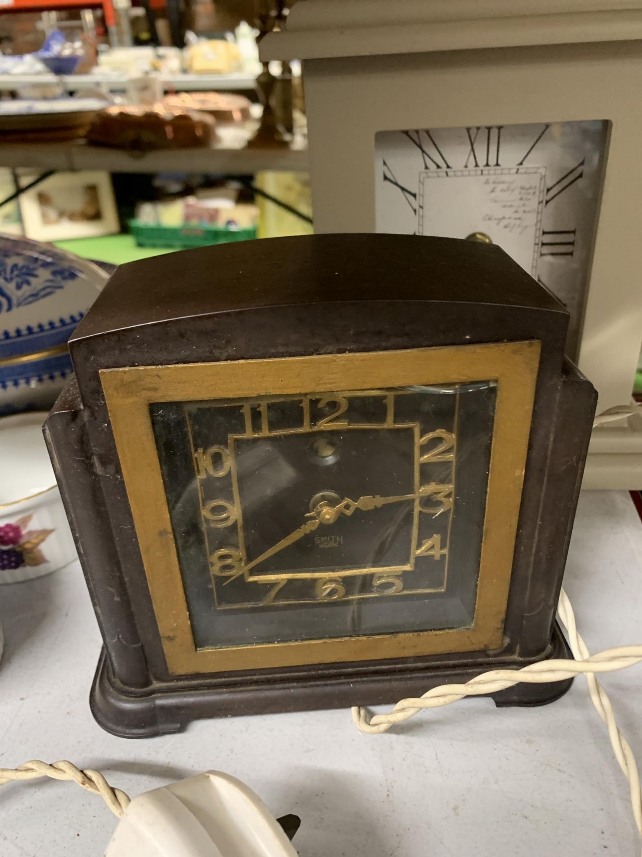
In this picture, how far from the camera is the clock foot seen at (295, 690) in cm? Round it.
I'd say 40 cm.
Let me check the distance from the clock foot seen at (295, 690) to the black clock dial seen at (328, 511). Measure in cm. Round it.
About 7 cm.
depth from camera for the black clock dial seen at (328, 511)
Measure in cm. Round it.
About 38 cm from the camera.
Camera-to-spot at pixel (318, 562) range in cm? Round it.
The depth is 39 cm.
